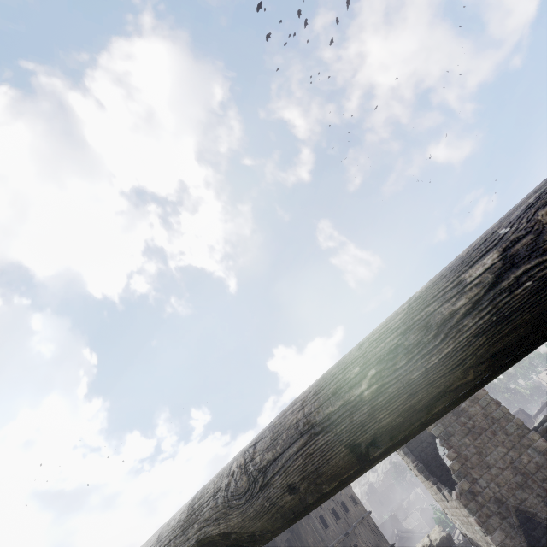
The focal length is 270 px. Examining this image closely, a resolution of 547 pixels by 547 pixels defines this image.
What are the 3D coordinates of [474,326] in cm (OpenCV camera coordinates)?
(76, 20, 103)

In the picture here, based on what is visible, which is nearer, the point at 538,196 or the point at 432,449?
the point at 538,196

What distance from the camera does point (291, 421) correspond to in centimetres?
142

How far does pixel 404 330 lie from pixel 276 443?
0.88 metres

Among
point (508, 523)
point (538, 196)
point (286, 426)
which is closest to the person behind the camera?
point (538, 196)

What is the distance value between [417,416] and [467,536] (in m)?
25.2

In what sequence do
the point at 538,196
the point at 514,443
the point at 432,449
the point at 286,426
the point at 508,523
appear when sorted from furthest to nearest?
the point at 432,449, the point at 514,443, the point at 508,523, the point at 286,426, the point at 538,196

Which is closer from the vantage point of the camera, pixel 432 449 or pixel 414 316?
pixel 414 316

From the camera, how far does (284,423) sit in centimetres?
146

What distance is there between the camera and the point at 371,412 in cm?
118

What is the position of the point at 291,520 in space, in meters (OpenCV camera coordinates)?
(0.09, 1.26, 1.39)

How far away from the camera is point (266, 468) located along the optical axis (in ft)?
4.65

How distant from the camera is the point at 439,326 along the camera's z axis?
1.11 metres

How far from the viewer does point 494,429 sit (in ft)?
53.2

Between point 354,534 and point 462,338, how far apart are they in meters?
32.4

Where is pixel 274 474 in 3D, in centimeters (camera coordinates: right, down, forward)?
(1, 101, 138)

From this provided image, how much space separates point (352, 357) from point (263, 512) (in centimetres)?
91

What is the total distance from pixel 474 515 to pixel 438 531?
1856 centimetres

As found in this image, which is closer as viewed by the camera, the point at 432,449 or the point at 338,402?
the point at 338,402

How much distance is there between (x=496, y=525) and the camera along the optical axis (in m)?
13.8

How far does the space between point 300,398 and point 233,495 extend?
65cm

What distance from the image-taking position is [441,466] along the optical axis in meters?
19.9

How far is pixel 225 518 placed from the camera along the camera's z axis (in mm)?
1482
